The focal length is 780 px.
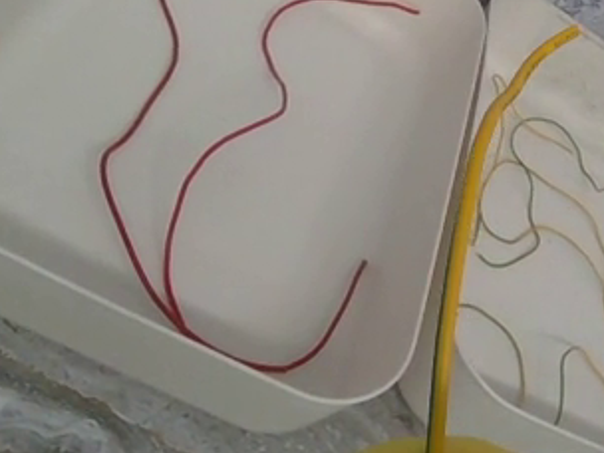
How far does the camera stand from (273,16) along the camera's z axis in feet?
1.813

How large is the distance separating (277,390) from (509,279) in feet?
0.816

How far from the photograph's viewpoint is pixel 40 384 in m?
0.371

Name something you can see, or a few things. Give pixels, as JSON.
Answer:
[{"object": "yellow cable", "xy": [461, 221]}]

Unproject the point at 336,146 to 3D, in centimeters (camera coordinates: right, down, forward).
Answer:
(2.4, -5.3, 51.7)

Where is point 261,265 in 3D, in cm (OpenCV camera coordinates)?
(-2.2, 2.1, 44.6)

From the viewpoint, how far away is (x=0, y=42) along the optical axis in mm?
429

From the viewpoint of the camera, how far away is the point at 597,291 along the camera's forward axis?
564 mm

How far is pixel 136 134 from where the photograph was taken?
454mm

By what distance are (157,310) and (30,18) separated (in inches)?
7.03

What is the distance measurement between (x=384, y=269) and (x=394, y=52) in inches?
8.12

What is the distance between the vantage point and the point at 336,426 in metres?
0.423

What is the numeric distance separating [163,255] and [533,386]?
24.6cm

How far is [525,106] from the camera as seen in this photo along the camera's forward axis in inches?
25.16

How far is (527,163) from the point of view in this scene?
0.603 m

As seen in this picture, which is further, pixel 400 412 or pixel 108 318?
pixel 400 412

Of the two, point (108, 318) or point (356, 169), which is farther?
point (356, 169)

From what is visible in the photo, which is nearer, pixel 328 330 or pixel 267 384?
pixel 267 384
